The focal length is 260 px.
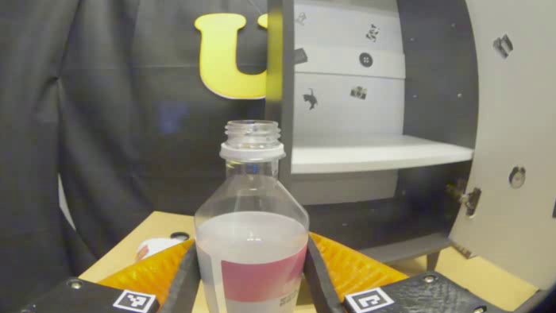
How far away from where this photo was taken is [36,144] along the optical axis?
0.54 m

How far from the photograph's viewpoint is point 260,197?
11.5 cm

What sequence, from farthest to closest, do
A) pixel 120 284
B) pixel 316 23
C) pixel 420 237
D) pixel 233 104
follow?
pixel 233 104 → pixel 316 23 → pixel 420 237 → pixel 120 284

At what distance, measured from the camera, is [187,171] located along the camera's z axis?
0.77m

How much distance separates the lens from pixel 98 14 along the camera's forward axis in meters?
0.60

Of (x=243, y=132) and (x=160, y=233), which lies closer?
(x=243, y=132)

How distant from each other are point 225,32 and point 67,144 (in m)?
0.71

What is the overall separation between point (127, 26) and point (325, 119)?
73.0 centimetres

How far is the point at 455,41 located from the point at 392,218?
0.45 m

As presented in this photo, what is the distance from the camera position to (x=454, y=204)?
1.346 ft

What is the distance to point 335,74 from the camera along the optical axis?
22.82 inches

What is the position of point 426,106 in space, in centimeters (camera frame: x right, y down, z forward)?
(35.4, -11.6, 51.9)

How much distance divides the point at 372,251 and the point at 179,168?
617mm

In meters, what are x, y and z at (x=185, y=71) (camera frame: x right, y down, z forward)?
(-0.284, -0.291, 0.698)

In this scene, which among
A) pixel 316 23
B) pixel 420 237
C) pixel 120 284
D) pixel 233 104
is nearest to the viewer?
pixel 120 284

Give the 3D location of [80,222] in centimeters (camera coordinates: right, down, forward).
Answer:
(-74.2, 34.1, 74.5)

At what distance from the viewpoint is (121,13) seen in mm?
623

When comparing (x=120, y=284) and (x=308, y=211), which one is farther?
(x=308, y=211)

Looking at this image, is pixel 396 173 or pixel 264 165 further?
pixel 396 173

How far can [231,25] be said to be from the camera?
27.01 inches

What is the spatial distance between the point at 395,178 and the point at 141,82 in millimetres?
818

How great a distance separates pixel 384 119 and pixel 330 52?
0.795ft

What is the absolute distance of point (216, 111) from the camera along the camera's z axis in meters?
0.74
